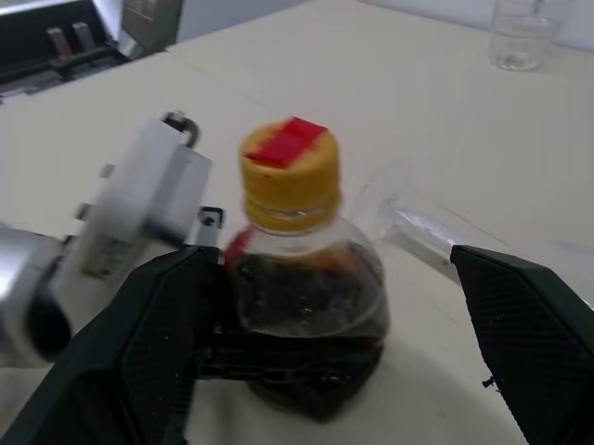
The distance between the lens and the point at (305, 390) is 16.1 centimeters.
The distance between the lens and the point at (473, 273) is 9.1 centimeters.
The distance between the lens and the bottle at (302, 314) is 12.3 centimeters.
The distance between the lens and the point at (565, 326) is 6.1 centimeters.
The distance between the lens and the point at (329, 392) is 16.5 centimeters.
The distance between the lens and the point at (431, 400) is 19.5 centimeters.
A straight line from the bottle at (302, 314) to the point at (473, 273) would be 5.6 centimeters long.
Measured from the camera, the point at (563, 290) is 6.9 centimeters away.
